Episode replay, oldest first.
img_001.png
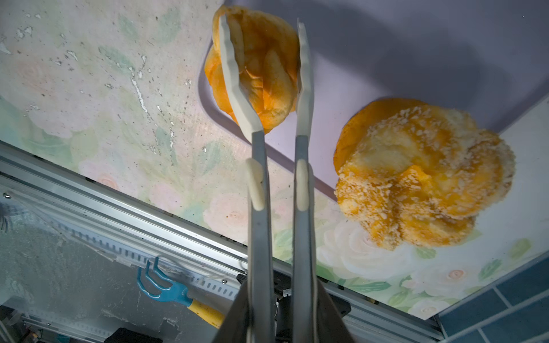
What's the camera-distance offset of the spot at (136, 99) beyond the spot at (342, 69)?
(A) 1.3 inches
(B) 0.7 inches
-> A
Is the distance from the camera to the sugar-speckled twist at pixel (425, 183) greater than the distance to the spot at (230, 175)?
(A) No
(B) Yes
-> A
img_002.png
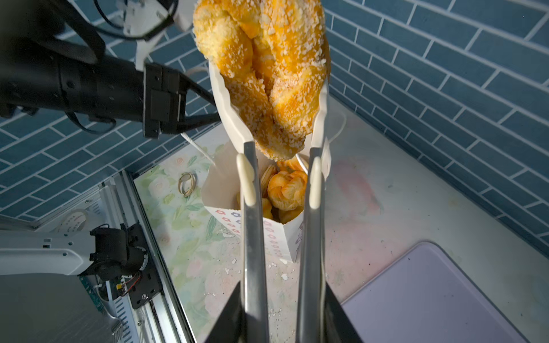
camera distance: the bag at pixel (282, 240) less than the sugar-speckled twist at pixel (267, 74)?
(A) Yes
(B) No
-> B
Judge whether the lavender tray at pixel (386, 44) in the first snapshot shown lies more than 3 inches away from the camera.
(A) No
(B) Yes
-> B
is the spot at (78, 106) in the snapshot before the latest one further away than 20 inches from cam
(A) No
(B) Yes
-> A
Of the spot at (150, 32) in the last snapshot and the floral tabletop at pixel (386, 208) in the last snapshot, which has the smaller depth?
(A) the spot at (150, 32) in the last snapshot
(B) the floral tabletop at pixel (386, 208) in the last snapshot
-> A
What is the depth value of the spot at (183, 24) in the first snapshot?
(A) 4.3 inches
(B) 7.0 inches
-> B
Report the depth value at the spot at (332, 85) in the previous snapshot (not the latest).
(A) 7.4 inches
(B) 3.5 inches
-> A
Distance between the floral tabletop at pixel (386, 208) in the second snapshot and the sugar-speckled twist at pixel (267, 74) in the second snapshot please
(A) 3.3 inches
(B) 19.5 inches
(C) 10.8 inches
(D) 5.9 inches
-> B
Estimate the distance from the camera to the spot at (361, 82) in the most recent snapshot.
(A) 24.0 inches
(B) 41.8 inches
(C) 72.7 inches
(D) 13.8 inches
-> A
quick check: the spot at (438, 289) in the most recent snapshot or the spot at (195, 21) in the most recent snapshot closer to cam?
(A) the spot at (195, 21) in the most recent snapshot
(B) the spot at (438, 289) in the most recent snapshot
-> A
